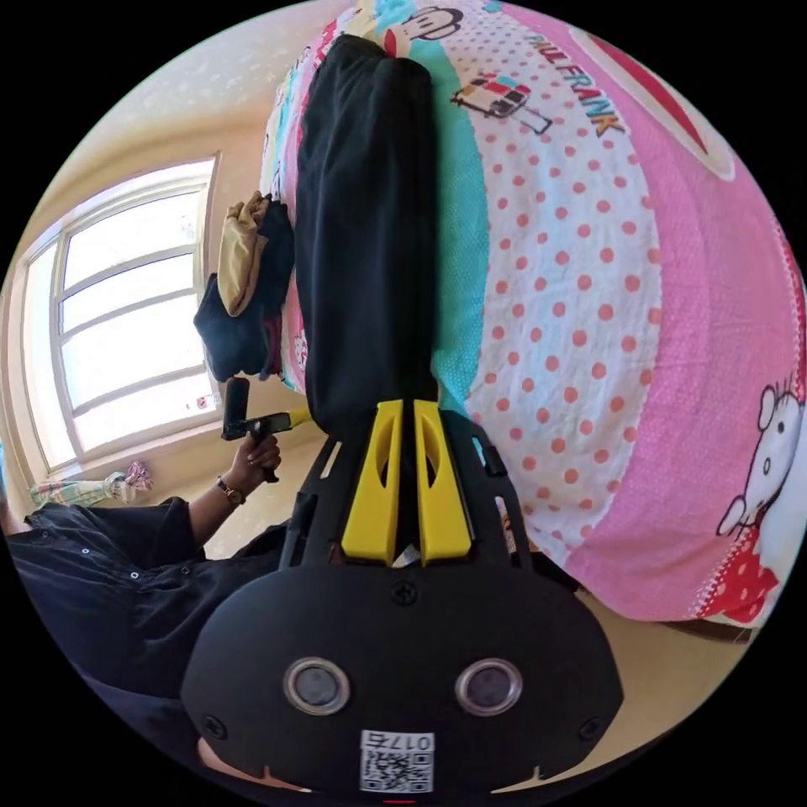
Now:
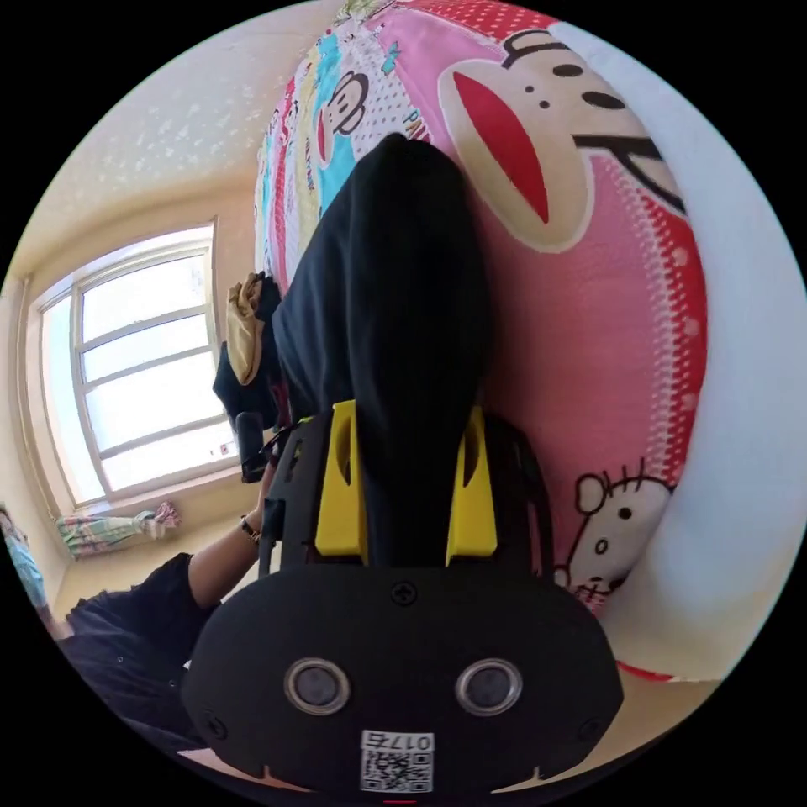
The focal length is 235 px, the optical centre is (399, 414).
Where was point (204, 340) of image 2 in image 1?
[189, 283]
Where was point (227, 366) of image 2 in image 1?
[214, 296]
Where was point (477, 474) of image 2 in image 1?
moved
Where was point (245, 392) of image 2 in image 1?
[232, 327]
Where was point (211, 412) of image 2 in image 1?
[190, 362]
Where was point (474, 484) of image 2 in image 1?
moved
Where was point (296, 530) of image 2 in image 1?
on the gripper
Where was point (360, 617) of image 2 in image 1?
on the gripper
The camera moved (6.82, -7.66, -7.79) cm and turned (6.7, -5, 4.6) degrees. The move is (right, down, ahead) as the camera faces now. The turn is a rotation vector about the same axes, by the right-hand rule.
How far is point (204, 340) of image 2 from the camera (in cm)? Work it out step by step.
In image 1: (189, 283)
Lens distortion: too large to triangulate
Estimated depth: about 129.5 cm
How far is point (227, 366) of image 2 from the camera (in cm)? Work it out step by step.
In image 1: (214, 296)
Lens distortion: too large to triangulate
Estimated depth: about 65.3 cm
